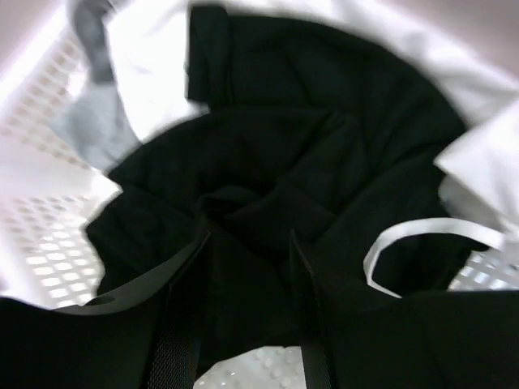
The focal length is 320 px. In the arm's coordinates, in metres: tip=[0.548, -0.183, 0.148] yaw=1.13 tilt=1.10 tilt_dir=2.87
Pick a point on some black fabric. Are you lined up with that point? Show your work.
Black fabric: at (323, 134)
Going straight down, the gripper lands at: (274, 243)
Error right in the image ≈ 0.033 m
Error up in the image ≈ 0.059 m
Image right, in the arm's axes = (cos(yaw), sin(yaw)) = (cos(1.13), sin(1.13)) = (0.427, 0.904)
Image up, in the arm's axes = (-sin(yaw), cos(yaw)) = (-0.904, 0.427)
Move = error right × image right + error up × image up = 0.033 × (0.427, 0.904) + 0.059 × (-0.904, 0.427) = (-0.039, 0.055) m
Target = tip + move = (0.548, -0.183) + (-0.039, 0.055) = (0.509, -0.128) m
Length of the move = √((-0.039)² + 0.055²) = 0.067 m
Lined up (within 0.02 m)? 0.067 ≥ 0.02, so no
